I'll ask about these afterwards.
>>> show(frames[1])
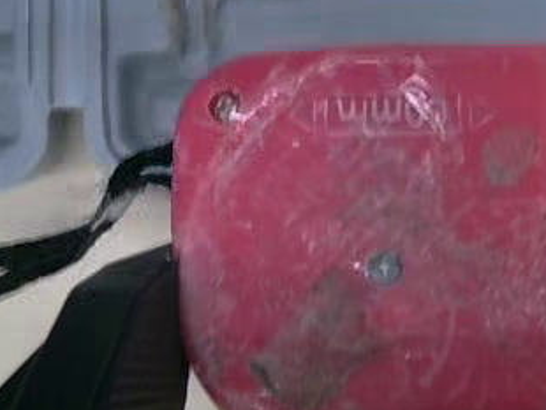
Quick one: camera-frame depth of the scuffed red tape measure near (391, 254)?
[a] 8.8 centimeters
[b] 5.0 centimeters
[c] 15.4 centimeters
a
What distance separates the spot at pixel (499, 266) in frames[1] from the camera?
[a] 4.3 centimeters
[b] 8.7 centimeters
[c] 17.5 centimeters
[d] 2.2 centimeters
b
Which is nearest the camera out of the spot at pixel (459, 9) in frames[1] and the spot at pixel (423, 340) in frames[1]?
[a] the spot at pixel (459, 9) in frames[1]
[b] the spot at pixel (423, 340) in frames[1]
b
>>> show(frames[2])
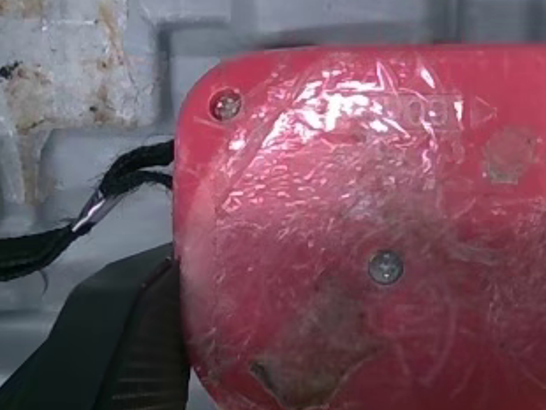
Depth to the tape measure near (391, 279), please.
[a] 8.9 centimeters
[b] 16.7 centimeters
a
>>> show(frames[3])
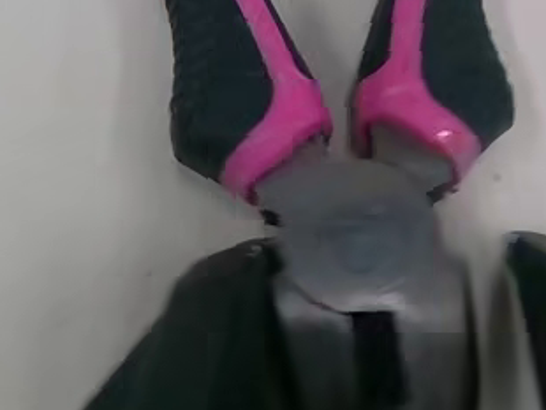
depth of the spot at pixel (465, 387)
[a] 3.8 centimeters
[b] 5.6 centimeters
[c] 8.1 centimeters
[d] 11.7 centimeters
c
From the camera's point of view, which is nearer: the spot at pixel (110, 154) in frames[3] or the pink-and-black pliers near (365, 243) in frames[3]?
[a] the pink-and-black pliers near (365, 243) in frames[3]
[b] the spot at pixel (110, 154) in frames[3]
a
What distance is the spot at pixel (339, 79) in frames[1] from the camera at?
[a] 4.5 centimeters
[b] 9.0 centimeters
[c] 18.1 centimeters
b
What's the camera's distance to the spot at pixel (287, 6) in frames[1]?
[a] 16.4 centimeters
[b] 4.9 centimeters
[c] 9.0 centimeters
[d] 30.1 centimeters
a
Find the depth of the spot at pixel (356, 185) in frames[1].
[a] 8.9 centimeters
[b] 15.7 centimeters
a
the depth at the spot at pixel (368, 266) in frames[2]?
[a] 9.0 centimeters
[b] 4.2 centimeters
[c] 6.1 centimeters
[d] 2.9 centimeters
a
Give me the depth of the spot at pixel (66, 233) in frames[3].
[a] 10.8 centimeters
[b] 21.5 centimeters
a
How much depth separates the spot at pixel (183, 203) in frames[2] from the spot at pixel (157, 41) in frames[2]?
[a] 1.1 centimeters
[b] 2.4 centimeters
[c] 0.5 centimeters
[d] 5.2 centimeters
b
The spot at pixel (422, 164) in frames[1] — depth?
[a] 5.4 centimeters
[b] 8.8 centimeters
b
